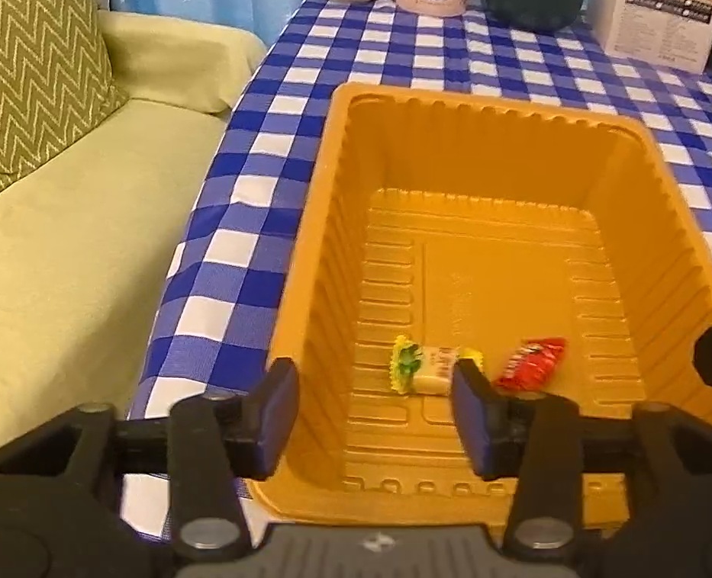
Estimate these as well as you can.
Of the spot at x=169, y=130 and the spot at x=525, y=49, the camera is farther from the spot at x=169, y=130.
Out of the spot at x=459, y=460 and the spot at x=449, y=309, closest to the camera is the spot at x=459, y=460.
As far as I can tell, the spot at x=56, y=358 is 68 cm from the camera.
Depth-wise, of the spot at x=178, y=364 and the spot at x=576, y=219, the nearer is the spot at x=178, y=364.
